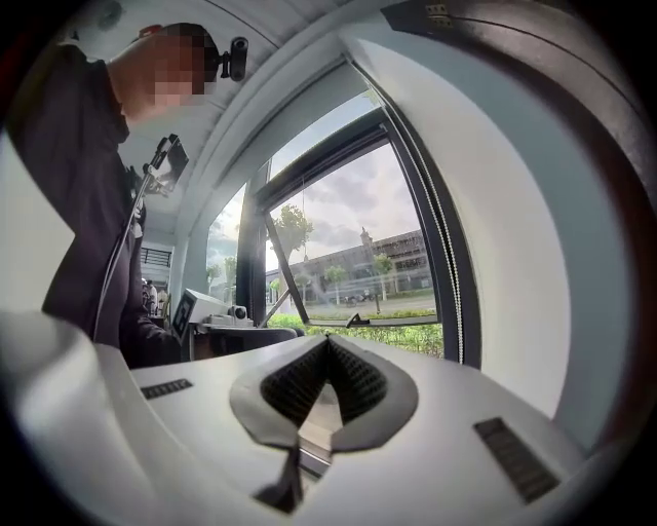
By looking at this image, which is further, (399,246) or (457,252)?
(399,246)

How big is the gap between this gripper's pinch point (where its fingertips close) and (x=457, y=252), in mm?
314

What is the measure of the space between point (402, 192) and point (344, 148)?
0.288m

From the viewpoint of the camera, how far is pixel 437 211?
300mm

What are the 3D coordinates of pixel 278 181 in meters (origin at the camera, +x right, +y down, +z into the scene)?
(-0.247, -0.392, 0.704)

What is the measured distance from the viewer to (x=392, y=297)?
25.53 inches

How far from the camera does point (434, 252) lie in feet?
1.004

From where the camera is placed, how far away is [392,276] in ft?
2.103

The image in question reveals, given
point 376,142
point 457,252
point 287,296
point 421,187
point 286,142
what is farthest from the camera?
point 287,296

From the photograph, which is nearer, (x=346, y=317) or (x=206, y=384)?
(x=206, y=384)

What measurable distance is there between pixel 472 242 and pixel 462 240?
2.6 cm

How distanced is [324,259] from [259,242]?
15.09 inches

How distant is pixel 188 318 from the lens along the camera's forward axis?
0.138 m

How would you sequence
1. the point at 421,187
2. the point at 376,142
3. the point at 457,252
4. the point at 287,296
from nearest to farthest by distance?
1. the point at 457,252
2. the point at 421,187
3. the point at 376,142
4. the point at 287,296

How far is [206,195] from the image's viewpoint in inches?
63.02

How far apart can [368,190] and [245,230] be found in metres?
0.678

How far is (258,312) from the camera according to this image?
0.749m

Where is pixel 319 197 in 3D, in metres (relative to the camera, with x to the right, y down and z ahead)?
(-0.042, -0.305, 0.725)

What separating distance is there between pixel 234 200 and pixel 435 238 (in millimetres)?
1228

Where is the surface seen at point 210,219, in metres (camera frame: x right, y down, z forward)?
(-1.248, -0.434, 1.391)

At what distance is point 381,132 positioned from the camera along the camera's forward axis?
1.486 feet

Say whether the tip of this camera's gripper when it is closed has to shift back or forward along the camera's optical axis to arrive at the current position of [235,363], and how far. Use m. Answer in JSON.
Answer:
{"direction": "back", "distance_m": 0.045}

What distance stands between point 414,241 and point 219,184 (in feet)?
6.426

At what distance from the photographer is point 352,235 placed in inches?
26.57

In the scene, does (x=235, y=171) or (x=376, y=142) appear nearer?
(x=376, y=142)

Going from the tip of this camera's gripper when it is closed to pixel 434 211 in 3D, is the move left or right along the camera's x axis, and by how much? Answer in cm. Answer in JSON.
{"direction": "right", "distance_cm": 25.2}

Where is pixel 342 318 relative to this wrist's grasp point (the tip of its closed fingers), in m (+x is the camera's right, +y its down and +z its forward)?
(0.081, 0.261, 0.691)
